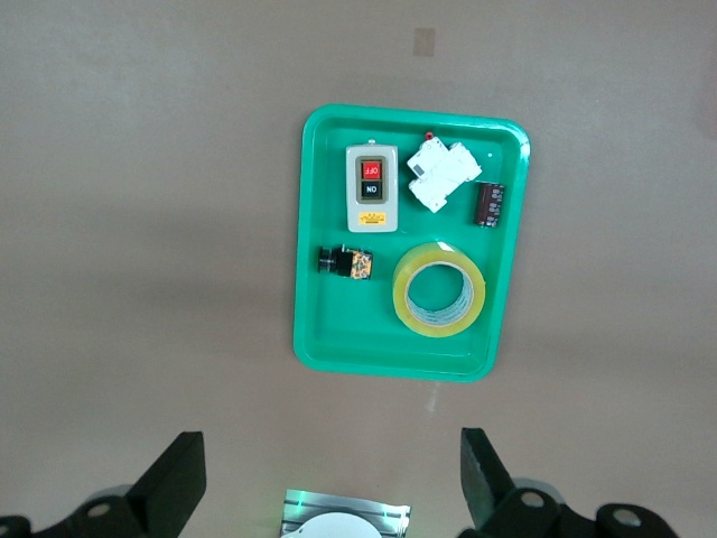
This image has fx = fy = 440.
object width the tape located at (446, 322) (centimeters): 10.8
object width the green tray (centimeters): 26.1
